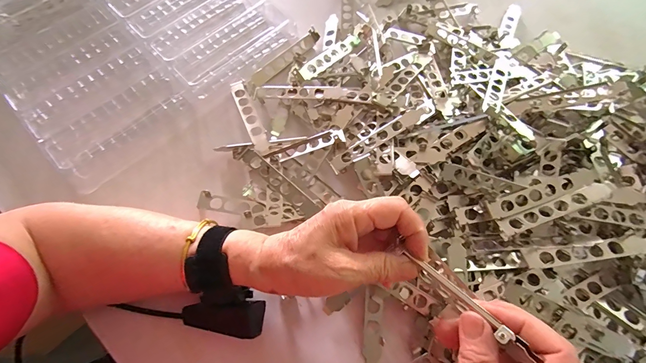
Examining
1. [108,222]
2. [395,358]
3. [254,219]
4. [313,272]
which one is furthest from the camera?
[254,219]

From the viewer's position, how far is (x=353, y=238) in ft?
0.826

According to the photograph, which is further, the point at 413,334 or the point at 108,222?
the point at 413,334

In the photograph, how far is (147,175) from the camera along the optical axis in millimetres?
376

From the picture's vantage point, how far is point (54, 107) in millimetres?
408

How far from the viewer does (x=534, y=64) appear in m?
0.427

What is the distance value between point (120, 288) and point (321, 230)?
0.635 ft

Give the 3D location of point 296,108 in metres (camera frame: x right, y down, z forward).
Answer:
(-0.034, -0.093, 0.409)

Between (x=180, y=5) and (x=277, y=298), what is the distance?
0.440m

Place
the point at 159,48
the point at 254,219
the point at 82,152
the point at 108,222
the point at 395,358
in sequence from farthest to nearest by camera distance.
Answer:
the point at 159,48 → the point at 82,152 → the point at 254,219 → the point at 395,358 → the point at 108,222

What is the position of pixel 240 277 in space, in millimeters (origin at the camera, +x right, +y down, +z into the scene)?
(-67, 78, 264)

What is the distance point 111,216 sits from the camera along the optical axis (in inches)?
10.94

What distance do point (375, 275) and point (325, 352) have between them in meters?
0.122

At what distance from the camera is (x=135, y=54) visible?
1.471 feet

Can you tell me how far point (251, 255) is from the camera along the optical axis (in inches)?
10.31

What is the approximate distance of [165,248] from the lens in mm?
271

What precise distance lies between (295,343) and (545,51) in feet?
1.544

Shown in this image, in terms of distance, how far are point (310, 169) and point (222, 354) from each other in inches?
8.12

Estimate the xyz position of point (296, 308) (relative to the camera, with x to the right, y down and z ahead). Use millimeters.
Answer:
(-26, 127, 325)

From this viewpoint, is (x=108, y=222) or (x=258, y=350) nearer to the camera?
(x=108, y=222)

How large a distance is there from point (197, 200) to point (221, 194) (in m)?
0.026

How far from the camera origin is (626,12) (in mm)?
483

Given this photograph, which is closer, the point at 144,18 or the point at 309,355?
the point at 309,355
